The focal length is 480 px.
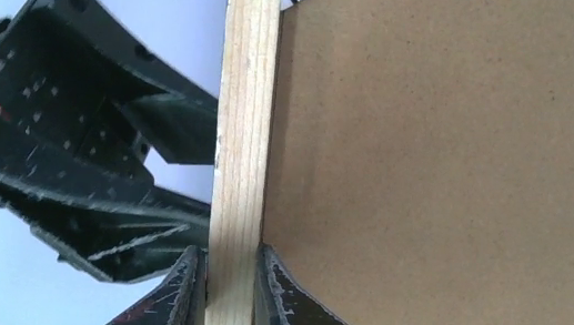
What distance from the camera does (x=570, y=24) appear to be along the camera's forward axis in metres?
0.176

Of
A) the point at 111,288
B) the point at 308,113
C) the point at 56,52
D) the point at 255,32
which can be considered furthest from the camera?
the point at 111,288

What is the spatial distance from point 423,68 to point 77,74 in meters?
0.138

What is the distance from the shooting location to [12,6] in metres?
0.458

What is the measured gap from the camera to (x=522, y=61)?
174 millimetres

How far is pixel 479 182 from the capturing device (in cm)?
17.3

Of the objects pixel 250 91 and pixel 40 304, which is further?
pixel 40 304

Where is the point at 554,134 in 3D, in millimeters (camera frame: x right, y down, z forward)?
(93, -9, 176)

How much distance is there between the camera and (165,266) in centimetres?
20.1

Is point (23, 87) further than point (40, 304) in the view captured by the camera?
No

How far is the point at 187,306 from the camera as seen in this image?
0.091 m

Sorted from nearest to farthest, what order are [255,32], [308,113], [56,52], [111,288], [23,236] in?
[255,32], [308,113], [56,52], [23,236], [111,288]

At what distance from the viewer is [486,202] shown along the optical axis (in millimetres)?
174

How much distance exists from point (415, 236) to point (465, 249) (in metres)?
0.019

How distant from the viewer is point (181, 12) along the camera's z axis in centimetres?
56.9

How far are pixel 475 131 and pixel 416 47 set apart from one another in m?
0.036

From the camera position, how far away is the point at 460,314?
0.174 metres

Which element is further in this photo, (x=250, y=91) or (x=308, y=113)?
(x=308, y=113)

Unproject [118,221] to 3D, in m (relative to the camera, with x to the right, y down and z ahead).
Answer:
(-0.069, 0.024, 0.190)

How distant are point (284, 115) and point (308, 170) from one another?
2.0 cm

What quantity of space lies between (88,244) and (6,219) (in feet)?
1.345

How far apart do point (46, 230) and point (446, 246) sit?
0.148 metres

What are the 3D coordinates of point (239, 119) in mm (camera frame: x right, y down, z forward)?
(-13, -12, 131)
